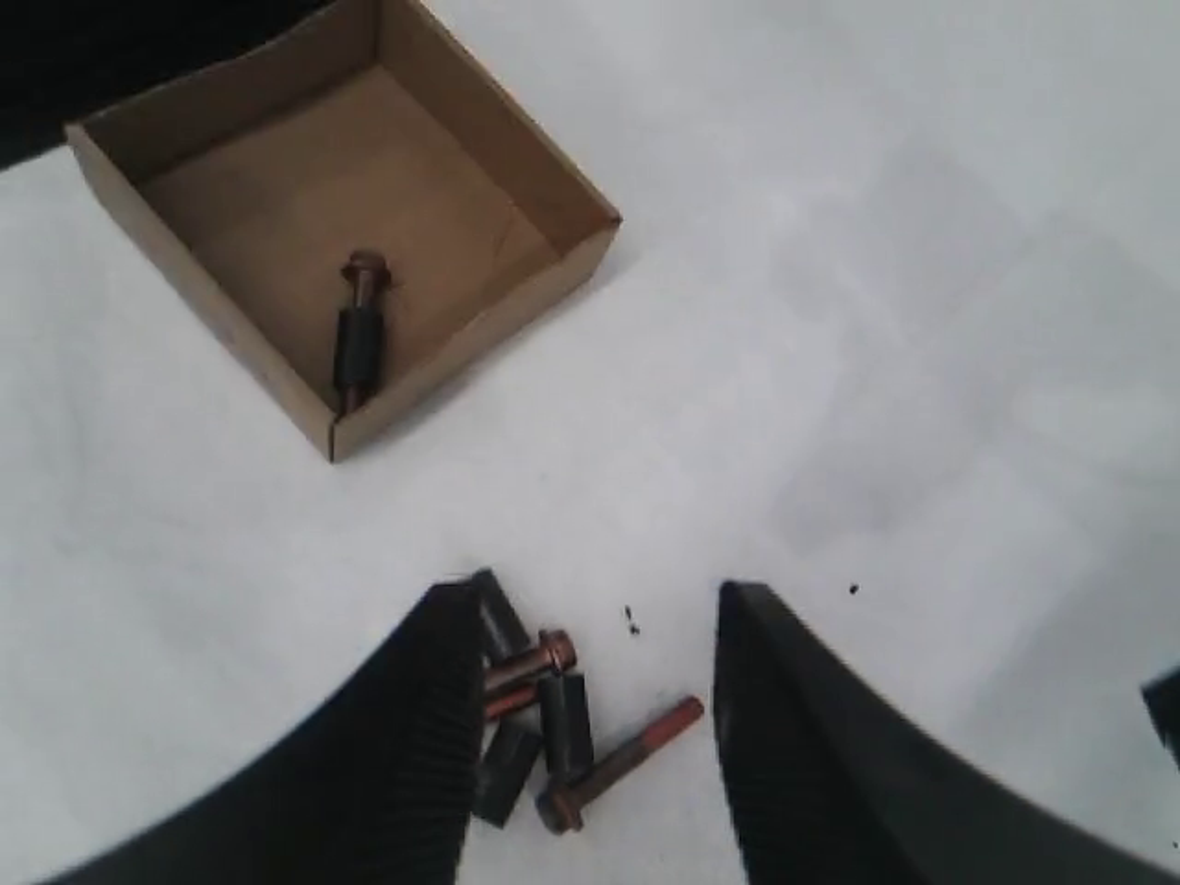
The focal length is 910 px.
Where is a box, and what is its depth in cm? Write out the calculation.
Position in the image: (471, 340)
Opposite edges: (230, 62), (486, 352)
Apparent size = sqrt((486 - 230)^2 + (352 - 62)^2) = 387 px
Real size ≈ 14.9 cm
Distance = focal length * real size / apparent size = 910 * 14.9 / 387 = 35.0 cm
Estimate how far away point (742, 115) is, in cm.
47.3
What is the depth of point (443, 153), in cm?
41.5
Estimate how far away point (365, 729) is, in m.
0.081
